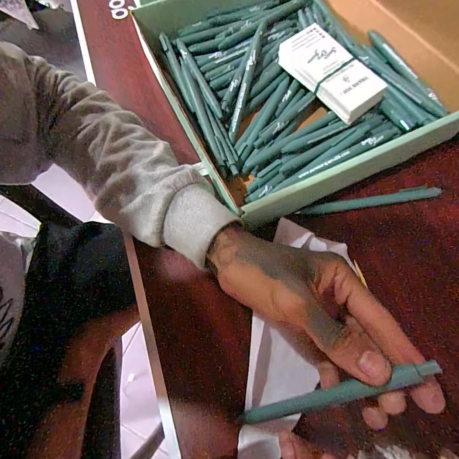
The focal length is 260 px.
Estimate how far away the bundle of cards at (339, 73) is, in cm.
27.8
